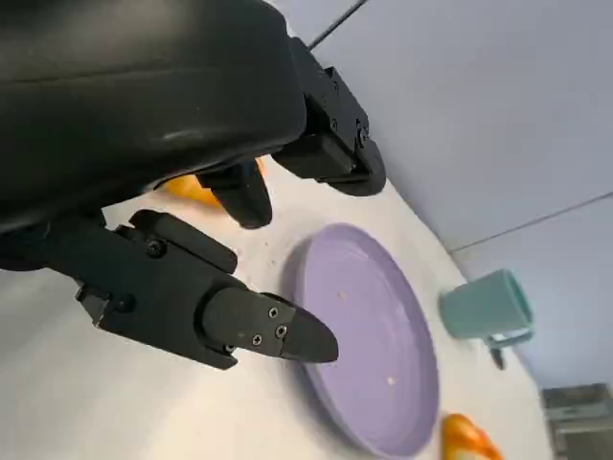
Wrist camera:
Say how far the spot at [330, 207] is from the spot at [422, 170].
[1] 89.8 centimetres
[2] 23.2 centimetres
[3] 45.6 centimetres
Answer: 2
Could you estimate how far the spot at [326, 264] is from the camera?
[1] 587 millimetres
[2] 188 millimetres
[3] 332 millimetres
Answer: 3
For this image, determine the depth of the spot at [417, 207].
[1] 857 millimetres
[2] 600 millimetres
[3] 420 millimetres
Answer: 2
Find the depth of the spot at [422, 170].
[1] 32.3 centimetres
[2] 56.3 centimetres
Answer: 2
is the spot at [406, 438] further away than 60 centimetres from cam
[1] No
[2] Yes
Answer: 1
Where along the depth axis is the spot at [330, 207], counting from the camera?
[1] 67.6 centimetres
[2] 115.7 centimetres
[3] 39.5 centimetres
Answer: 3
